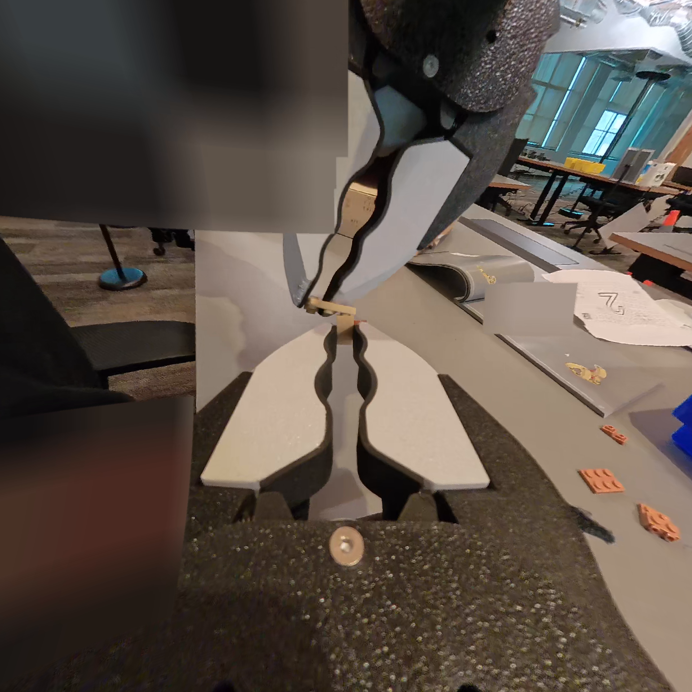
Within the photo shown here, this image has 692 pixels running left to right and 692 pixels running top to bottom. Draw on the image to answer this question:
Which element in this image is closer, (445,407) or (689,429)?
(445,407)

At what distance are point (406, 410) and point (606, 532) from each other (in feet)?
0.66

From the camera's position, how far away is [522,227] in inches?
28.75

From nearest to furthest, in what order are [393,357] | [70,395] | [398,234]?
[393,357]
[398,234]
[70,395]

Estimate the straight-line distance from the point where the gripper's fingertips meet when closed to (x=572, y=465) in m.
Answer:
0.20

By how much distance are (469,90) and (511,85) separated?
0.054ft

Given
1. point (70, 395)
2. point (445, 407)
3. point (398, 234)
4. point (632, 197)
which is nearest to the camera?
point (445, 407)

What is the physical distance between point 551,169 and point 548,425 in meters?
5.07

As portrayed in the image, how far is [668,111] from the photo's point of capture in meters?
4.78

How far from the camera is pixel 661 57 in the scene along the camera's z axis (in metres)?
4.66

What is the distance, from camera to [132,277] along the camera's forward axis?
1.73 m

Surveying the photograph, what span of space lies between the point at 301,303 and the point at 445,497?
4.19 inches

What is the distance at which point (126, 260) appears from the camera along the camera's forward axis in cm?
194.6

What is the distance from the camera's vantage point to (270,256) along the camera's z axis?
1.336 ft

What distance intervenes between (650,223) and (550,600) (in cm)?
665.1

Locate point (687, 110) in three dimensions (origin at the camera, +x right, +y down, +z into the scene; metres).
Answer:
(5.370, -3.713, 4.570)

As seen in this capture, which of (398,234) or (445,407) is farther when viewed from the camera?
(398,234)

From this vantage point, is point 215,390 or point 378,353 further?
point 215,390

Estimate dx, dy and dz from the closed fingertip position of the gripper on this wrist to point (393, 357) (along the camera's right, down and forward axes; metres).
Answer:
(0.017, 0.014, -0.042)

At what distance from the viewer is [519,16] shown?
0.10 metres

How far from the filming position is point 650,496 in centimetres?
20.3

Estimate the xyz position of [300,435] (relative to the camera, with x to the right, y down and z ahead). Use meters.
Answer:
(-0.012, 0.023, 0.074)

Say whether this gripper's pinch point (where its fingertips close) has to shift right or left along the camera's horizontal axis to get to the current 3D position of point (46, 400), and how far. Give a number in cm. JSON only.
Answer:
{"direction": "left", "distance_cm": 19.9}

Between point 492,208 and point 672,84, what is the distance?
202.01 inches

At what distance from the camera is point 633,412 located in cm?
26.7

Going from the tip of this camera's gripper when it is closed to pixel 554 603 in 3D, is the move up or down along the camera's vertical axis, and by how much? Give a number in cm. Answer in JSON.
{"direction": "down", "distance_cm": 4.8}

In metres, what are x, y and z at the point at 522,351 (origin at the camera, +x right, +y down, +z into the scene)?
(0.188, 0.006, 0.309)
